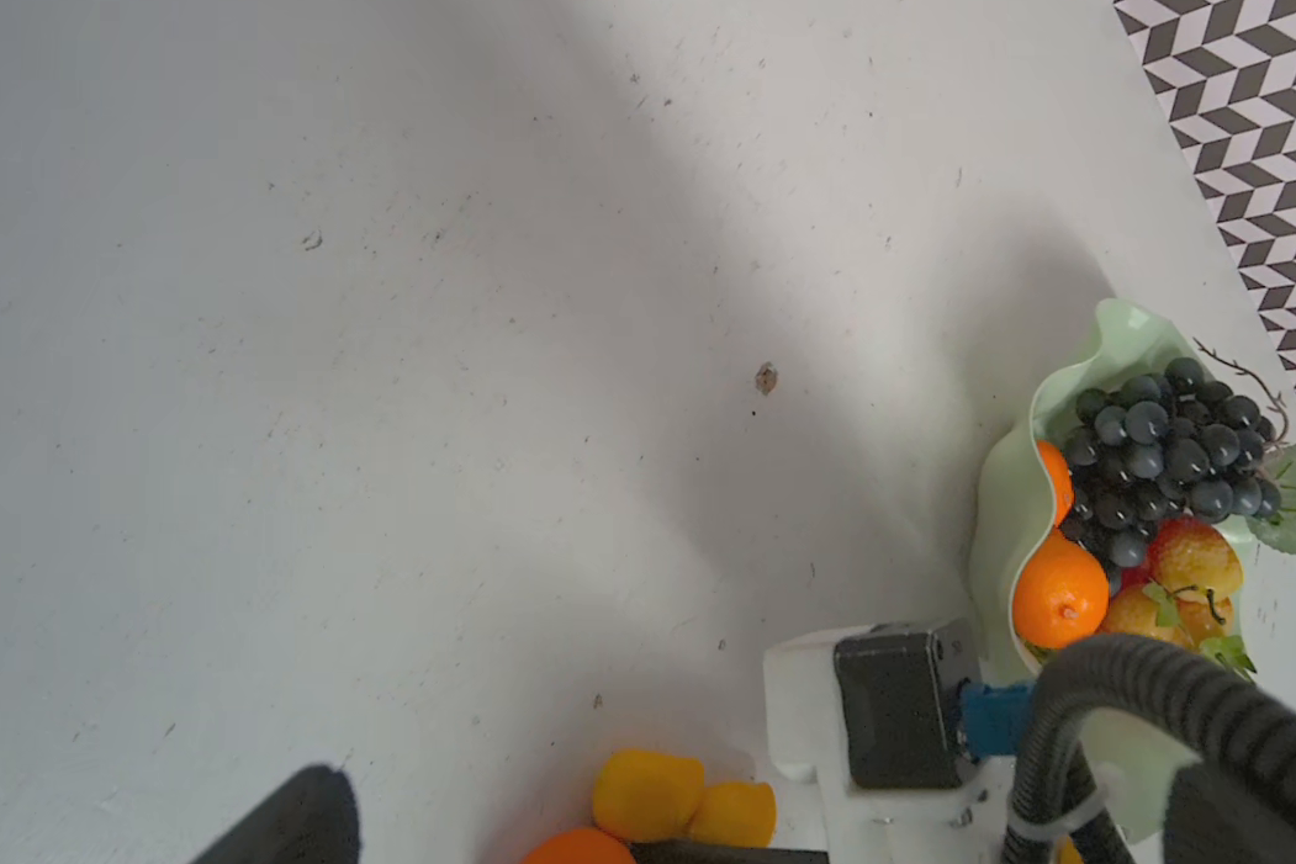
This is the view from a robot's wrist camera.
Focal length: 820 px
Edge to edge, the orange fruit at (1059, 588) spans 3.6 centimetres.
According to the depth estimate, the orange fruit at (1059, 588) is 33.4 centimetres from the camera.
